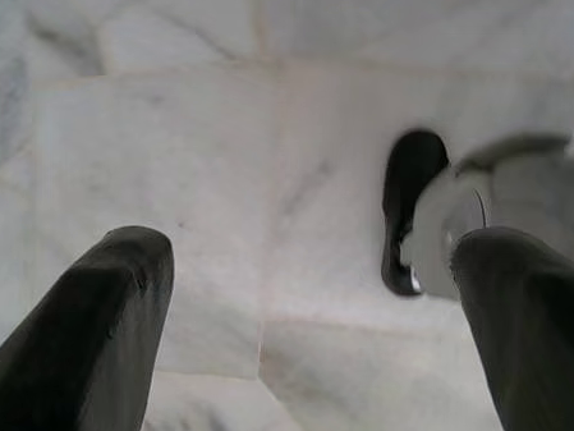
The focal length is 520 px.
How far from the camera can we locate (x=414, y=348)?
0.642 meters

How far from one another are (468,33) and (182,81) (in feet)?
1.088

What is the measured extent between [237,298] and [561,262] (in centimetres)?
59.6

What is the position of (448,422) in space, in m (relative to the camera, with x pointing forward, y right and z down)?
(0.655, 0.202, 0.260)

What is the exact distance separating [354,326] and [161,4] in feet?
1.479

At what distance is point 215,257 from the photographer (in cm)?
65.4

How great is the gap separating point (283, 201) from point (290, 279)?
9.8 cm

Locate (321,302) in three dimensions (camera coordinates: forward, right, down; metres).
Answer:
(0.647, 0.043, 0.107)

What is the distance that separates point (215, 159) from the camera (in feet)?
2.076

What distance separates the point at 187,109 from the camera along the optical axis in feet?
2.057

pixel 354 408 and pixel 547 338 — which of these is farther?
pixel 354 408

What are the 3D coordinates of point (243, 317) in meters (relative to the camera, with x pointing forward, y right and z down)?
(0.661, -0.055, 0.129)

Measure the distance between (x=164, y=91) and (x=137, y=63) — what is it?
0.047 meters

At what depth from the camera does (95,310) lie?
6.8cm

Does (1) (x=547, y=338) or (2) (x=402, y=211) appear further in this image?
(2) (x=402, y=211)

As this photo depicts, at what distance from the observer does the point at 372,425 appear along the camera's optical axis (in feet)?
2.185

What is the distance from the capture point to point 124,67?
24.76 inches

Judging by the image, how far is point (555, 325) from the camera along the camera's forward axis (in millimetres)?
69

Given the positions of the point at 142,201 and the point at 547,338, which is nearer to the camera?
the point at 547,338

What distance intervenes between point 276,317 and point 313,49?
327 mm

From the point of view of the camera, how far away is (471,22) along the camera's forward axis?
1.888 feet
